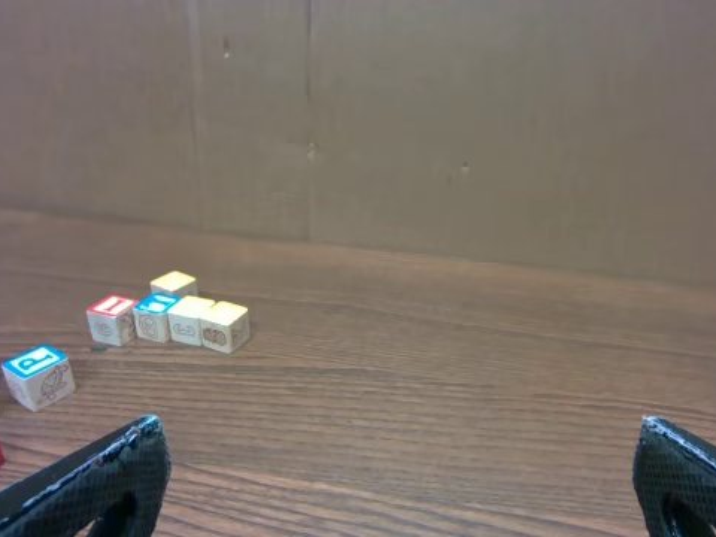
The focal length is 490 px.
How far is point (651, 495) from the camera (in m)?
0.089
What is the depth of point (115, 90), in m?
0.589
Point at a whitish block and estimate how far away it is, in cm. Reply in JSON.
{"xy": [39, 378], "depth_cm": 33.3}
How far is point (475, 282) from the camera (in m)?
0.574
